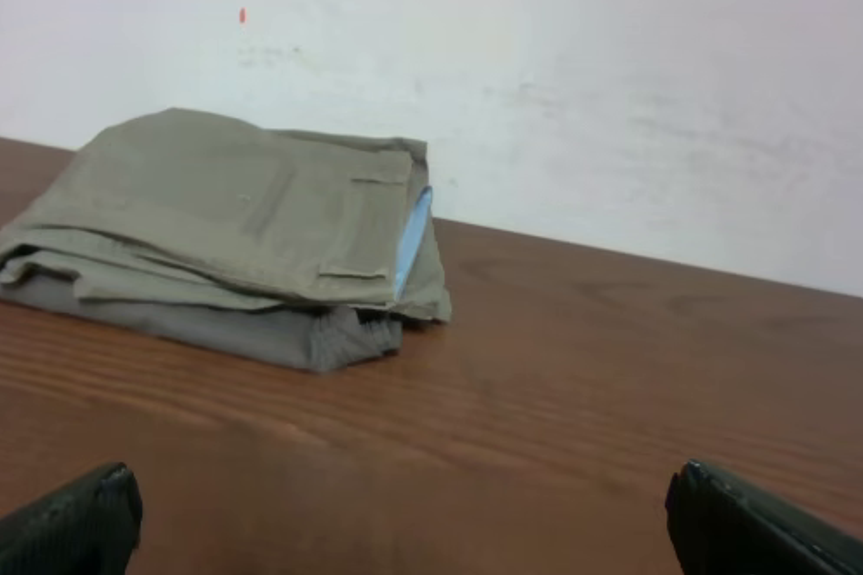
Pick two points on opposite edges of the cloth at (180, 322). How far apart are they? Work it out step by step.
Actual size: about 25.4 cm
Endpoints: (23, 305), (397, 346)
Size in pixels = sqrt((397 - 23)^2 + (346 - 305)^2) = 376 px
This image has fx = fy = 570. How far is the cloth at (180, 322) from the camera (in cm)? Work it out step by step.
Depth = focal length * actual size / size in pixels = 570 * 25.4 / 376 = 38.5 cm
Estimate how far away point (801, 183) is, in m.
0.574
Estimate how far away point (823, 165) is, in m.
0.564
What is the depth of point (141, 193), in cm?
41.2
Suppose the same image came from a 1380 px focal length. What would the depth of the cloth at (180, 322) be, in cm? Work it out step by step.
Depth = focal length * actual size / size in pixels = 1380 * 25.4 / 376 = 93.2 cm
